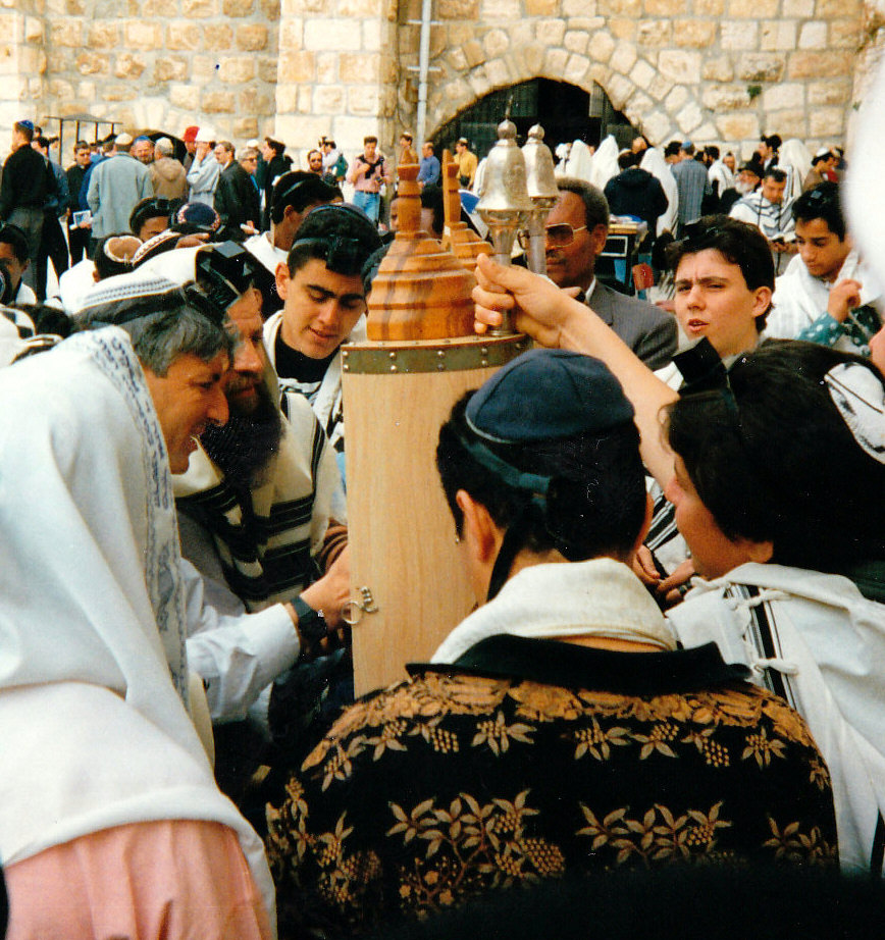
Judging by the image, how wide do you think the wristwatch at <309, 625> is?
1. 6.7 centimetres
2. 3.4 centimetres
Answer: 2
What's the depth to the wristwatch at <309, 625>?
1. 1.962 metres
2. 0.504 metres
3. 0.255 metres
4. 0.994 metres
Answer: 1
